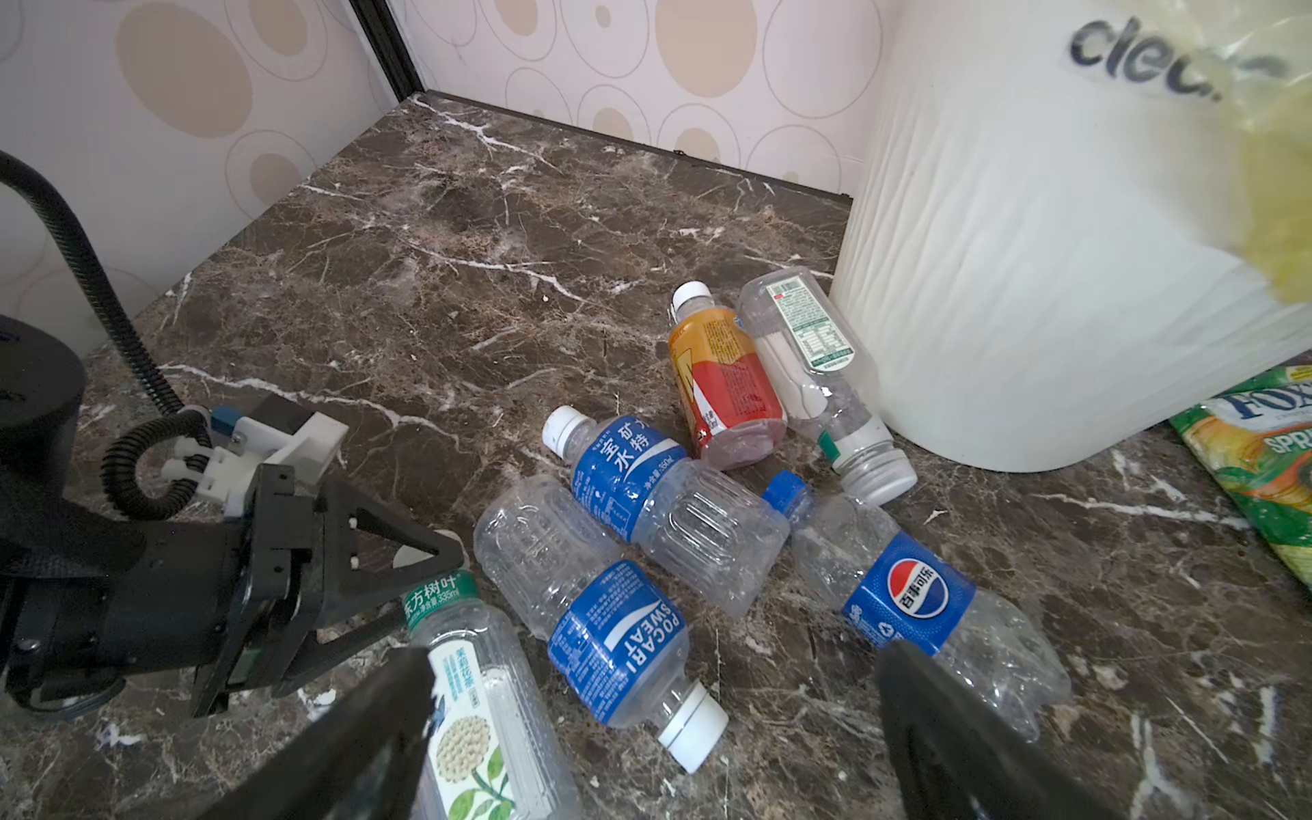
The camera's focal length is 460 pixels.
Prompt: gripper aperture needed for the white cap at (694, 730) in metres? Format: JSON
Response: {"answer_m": 0.022}

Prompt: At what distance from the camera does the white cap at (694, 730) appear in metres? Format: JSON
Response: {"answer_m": 0.213}

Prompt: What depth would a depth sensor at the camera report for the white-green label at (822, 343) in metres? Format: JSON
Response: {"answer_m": 0.298}

